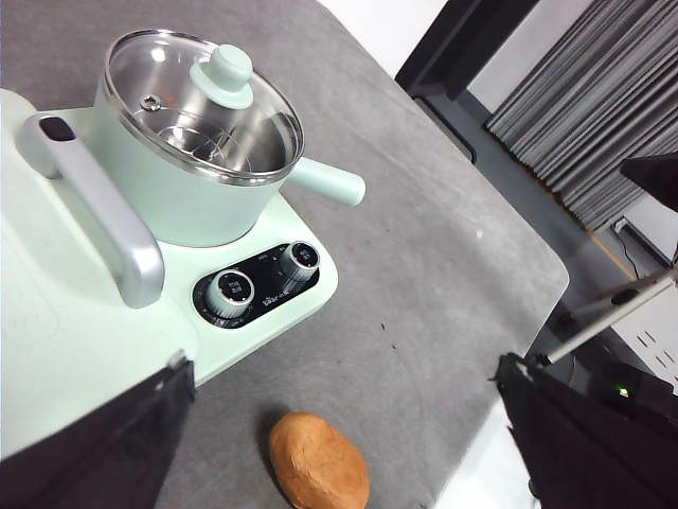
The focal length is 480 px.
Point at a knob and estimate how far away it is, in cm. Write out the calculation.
Location: (229, 296)
Edge pixels: (217, 315), (242, 273)
Size in the image = √((242 − 217)² + (315 − 273)²) = 49 px
Actual size ≈ 3.8 cm
Depth = focal length × actual size / size in the image = 480 × 3.8 / 49 = 37.2 cm
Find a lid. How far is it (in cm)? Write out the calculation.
Location: (189, 94)
Edge pixels: (102, 83), (302, 133)
Size in the image = √((302 − 102)² + (133 − 83)²) = 206 px
Actual size ≈ 15.4 cm
Depth = focal length × actual size / size in the image = 480 × 15.4 / 206 = 35.9 cm
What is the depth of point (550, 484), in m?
0.098
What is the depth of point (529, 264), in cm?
83.4
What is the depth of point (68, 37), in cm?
54.8
